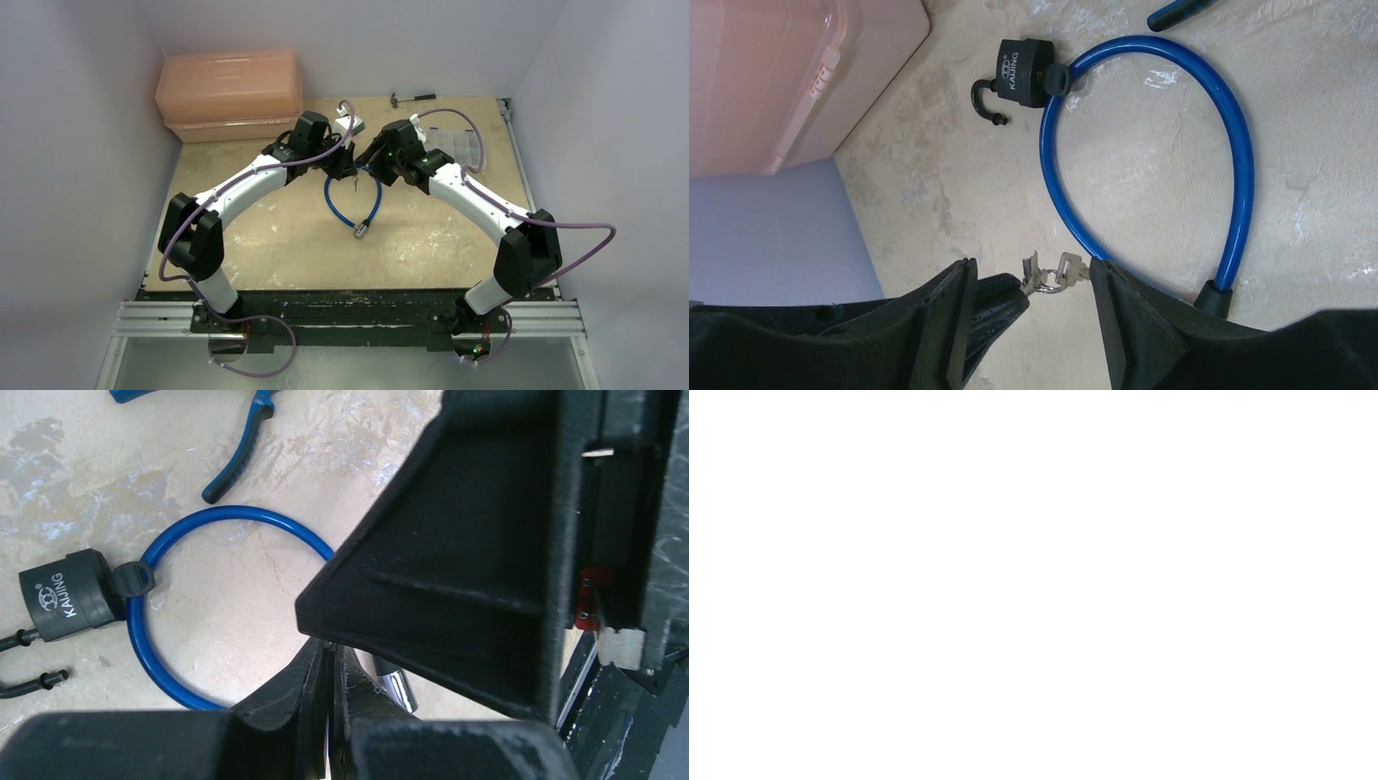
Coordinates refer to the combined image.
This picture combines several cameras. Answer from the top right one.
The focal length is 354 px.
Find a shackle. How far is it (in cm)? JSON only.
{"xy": [982, 96], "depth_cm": 38.1}
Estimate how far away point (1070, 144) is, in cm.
32.7
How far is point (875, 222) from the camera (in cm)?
62.4
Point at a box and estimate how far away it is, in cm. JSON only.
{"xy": [786, 73], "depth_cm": 35.1}
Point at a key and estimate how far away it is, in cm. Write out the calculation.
Location: (1056, 79)
Endpoints: (1056, 63), (1056, 96)
Span in pixels = 96 - 63 = 33 px
True span ≈ 2.7 cm
Depth = focal length · true span / span in pixels = 354 · 2.7 / 33 = 29.0 cm
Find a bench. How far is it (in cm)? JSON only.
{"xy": [1144, 187], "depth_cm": 29.1}
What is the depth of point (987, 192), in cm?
41.4
